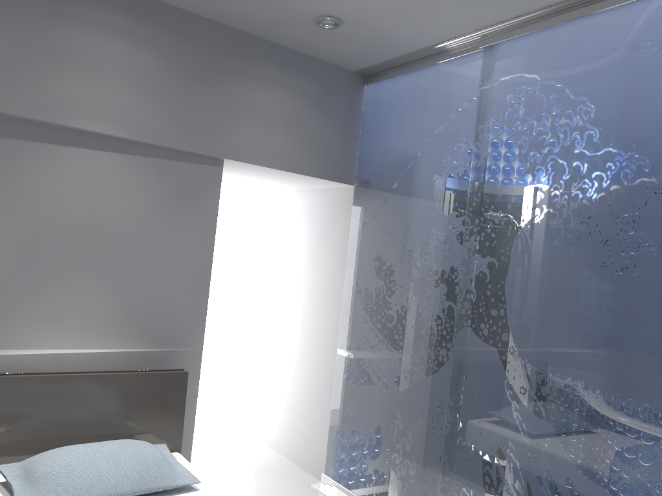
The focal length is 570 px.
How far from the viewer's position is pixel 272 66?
11.3 ft

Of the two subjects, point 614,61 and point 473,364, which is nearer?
point 614,61

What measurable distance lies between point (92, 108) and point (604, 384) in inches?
104

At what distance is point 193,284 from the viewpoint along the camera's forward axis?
324 cm

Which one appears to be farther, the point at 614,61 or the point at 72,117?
the point at 72,117

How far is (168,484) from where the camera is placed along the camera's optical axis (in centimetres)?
241

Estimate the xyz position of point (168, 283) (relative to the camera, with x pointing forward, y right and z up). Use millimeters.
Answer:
(3157, -895, -194)

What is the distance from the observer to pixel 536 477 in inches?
98.6

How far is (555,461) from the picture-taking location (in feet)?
8.00

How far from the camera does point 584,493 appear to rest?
2.32m

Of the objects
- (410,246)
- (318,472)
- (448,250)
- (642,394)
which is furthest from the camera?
(318,472)

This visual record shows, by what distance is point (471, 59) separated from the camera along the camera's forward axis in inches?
122

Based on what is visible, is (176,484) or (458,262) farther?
(458,262)

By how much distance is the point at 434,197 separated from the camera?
3215 millimetres

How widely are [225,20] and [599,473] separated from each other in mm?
2872

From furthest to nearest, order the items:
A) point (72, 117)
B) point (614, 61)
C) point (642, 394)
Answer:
point (72, 117), point (614, 61), point (642, 394)

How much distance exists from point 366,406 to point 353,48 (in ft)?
7.09

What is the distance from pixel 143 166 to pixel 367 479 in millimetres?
2225

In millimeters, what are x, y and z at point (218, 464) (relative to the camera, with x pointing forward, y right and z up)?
(3966, -776, -1496)

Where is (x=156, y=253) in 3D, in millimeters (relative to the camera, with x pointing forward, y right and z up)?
(3113, -946, -30)

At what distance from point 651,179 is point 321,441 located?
264 centimetres

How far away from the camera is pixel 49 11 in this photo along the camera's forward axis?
2.71m

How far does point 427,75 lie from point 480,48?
1.36 ft
